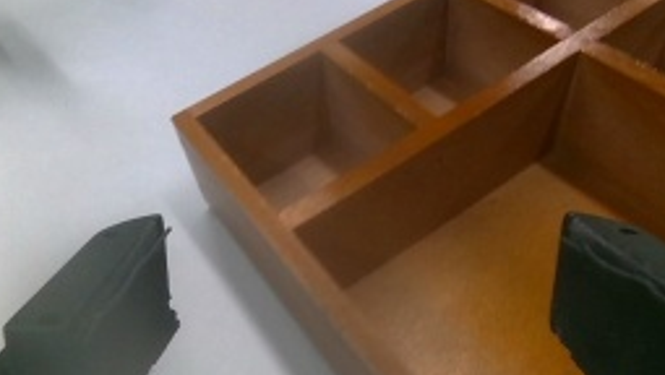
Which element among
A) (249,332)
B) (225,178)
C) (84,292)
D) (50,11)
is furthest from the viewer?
(50,11)

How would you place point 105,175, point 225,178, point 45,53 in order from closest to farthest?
point 225,178 → point 105,175 → point 45,53

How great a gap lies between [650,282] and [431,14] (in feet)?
0.596

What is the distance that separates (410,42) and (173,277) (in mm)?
135

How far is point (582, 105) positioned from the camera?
0.204 m

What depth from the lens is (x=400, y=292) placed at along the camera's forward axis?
196 mm

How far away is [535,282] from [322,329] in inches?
3.16

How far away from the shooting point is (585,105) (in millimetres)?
202

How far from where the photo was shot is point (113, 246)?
0.275 ft

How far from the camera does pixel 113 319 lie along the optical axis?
71 millimetres

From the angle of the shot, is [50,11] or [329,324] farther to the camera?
[50,11]

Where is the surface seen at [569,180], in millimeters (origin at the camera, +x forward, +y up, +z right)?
(219, 2, 90)

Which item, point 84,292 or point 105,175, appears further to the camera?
point 105,175

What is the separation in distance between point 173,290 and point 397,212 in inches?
3.53

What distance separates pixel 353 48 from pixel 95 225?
0.424 ft

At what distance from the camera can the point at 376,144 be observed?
0.209 metres

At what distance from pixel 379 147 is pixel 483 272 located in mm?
58

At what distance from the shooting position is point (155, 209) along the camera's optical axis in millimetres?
236

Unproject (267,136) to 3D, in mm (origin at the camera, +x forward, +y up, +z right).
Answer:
(220, 19, -25)

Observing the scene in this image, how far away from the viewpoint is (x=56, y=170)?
0.852 ft

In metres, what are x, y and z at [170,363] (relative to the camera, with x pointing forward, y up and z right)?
(0.190, -0.061, -0.056)

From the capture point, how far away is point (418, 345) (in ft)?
0.599

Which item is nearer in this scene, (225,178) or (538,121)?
(225,178)
